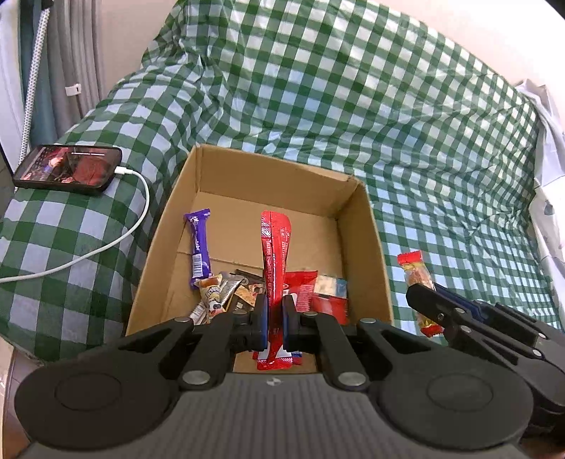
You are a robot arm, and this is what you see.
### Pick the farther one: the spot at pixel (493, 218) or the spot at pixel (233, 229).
the spot at pixel (493, 218)

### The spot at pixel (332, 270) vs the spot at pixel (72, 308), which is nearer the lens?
the spot at pixel (72, 308)

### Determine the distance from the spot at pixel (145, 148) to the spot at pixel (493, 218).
97.6 cm

